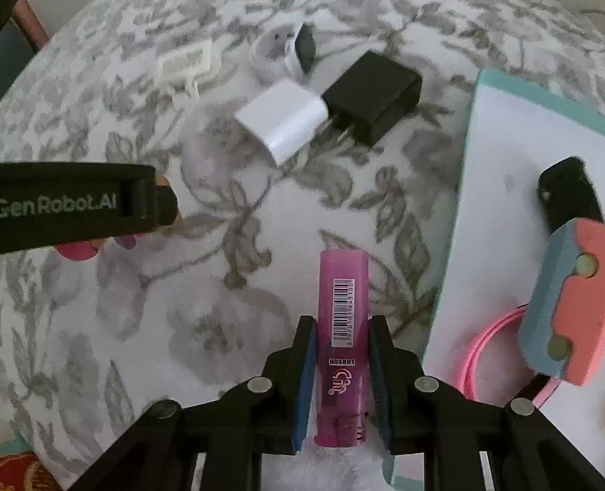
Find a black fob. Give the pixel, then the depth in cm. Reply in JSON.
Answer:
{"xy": [569, 193], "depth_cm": 12.2}

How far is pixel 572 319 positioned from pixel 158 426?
0.148 m

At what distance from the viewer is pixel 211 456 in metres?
0.055

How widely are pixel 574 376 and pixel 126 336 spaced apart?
0.232 m

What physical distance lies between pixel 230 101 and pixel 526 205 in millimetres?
210

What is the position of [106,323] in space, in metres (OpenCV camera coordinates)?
(-0.128, 0.050, 0.172)

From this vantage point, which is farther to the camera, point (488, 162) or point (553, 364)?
point (488, 162)

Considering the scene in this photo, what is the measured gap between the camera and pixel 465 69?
18.8cm

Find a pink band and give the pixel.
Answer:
[484, 342]

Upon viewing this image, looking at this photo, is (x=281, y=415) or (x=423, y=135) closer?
(x=281, y=415)

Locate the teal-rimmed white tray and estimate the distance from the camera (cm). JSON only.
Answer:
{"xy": [496, 167], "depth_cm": 15.7}

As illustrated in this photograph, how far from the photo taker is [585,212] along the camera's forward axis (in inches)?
4.41

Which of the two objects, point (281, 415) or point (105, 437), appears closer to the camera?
point (281, 415)

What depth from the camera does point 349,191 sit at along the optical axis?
17.2 cm

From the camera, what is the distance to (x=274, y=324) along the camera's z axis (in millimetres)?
156

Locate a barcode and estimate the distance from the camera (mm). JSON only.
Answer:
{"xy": [341, 332], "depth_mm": 115}

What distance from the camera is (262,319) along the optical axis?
0.157 metres

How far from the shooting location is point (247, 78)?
0.218 meters

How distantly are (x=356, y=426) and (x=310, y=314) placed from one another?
0.203 feet

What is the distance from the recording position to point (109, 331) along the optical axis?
0.557 feet

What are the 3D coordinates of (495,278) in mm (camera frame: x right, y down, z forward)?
(98, 18, 139)
